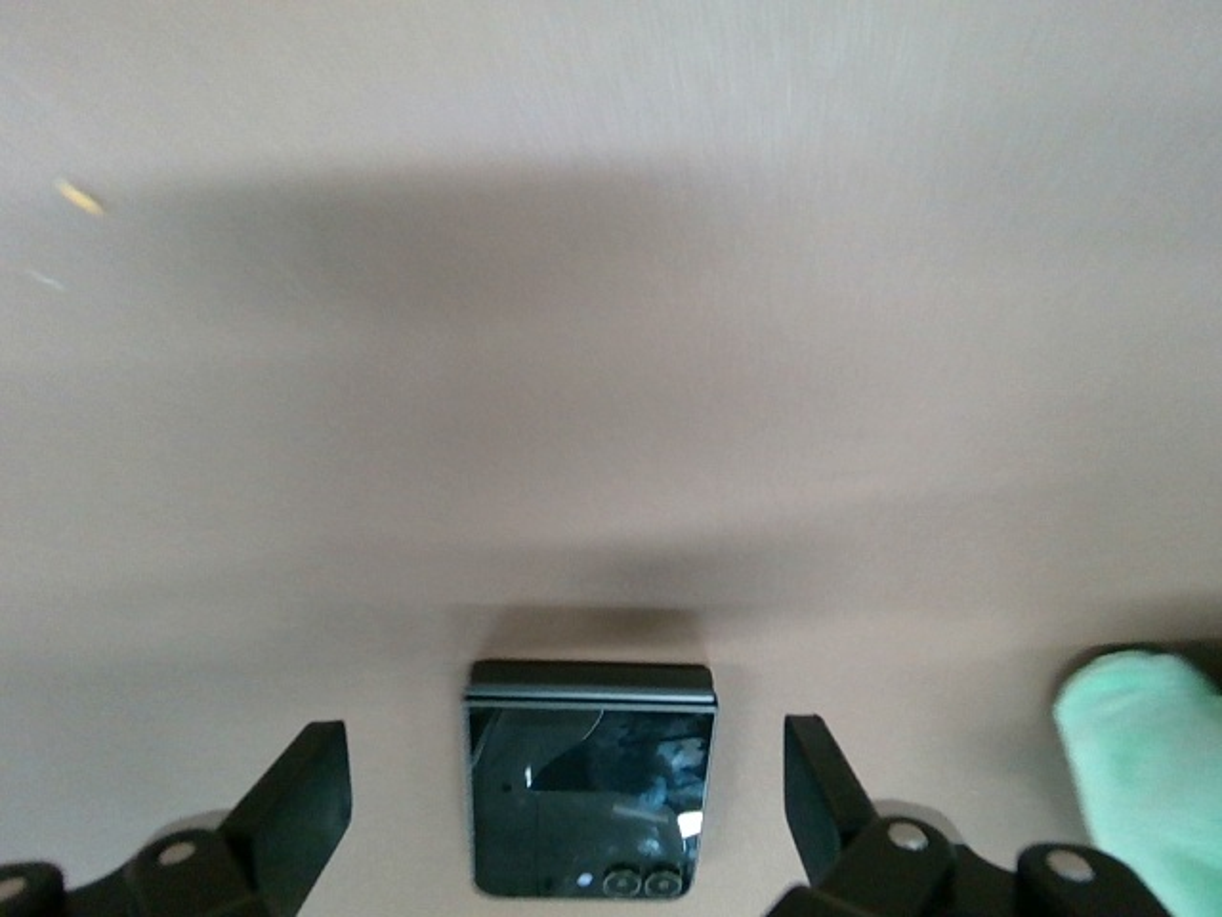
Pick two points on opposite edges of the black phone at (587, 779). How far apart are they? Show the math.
Actual size ≈ 7.0 cm
Opposite edges: (469, 778), (707, 782)
Size in pixels = √((707 - 469)² + (782 - 778)²) = 238 px
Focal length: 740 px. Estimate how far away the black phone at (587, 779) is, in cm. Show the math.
Depth = focal length · actual size / size in pixels = 740 · 7.0 / 238 = 21.8 cm
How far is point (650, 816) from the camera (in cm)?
22.2
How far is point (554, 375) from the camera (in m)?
0.188
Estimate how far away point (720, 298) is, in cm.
18.2
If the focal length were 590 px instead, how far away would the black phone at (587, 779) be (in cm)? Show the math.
Depth = focal length · actual size / size in pixels = 590 · 7.0 / 238 = 17.4 cm
